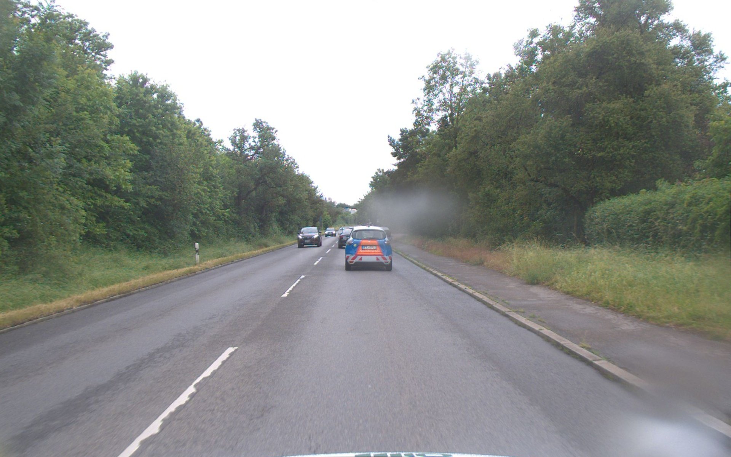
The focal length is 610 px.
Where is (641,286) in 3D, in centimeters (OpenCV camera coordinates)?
(511, 112, 1162)

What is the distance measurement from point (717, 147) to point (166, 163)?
81.6 ft

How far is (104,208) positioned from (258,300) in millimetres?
17228

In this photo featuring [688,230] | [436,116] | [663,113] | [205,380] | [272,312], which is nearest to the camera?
[205,380]

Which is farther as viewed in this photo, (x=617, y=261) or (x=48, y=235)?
(x=48, y=235)

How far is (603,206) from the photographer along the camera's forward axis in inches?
808

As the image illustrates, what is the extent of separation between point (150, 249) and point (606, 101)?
21518mm

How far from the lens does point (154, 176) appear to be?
3062 cm

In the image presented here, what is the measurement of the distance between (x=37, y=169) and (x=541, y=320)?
56.1 feet

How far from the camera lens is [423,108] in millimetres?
48836

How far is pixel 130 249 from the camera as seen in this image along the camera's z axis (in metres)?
29.2

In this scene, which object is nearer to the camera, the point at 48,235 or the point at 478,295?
the point at 478,295

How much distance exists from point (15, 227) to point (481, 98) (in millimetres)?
36363

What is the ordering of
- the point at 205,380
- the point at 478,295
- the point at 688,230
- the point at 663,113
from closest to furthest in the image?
the point at 205,380, the point at 478,295, the point at 688,230, the point at 663,113

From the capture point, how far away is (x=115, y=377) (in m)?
6.71

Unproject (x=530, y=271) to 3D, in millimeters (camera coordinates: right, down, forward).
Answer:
(4040, 1130, 15572)

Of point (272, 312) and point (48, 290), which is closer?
point (272, 312)

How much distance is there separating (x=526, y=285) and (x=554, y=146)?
8.18m

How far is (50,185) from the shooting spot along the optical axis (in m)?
19.2

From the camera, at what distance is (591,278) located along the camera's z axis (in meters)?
13.4

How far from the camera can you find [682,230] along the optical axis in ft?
51.1

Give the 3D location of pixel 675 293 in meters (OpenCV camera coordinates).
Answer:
(5.36, 1.14, 10.84)

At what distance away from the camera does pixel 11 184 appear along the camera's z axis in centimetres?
1760
